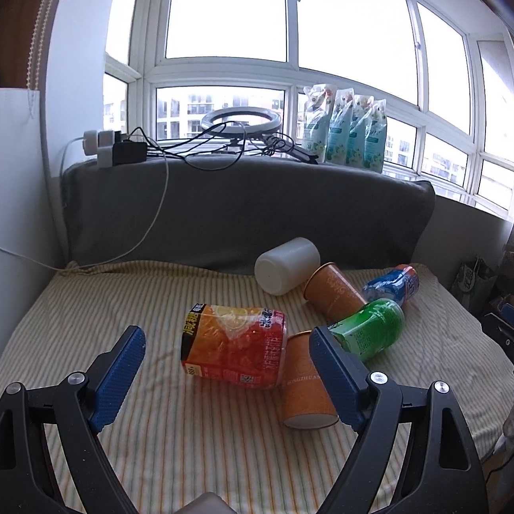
**If I pad the canvas so the striped cloth at (112,316) ends up centred, which side needs the extra padding, right or left?**
left

**Suppose the white cup at (287,265) were placed in the orange paper cup at (305,390)'s spot. Would it appear larger in the camera image than it does now?**
yes

**If both were identical tools, which would look smaller to this wrist camera, the white cup at (287,265) or the orange paper cup at (305,390)?**
the white cup

